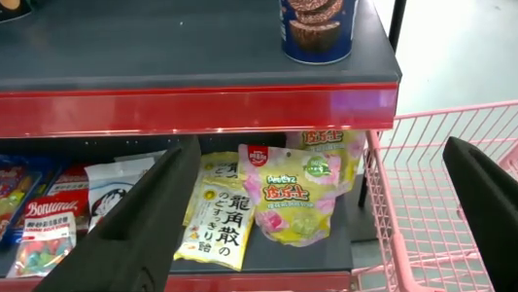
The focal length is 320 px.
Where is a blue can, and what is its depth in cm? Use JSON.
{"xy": [318, 3], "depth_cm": 24.1}
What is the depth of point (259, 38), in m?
0.315
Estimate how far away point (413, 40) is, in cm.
217.2
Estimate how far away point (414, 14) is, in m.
2.374
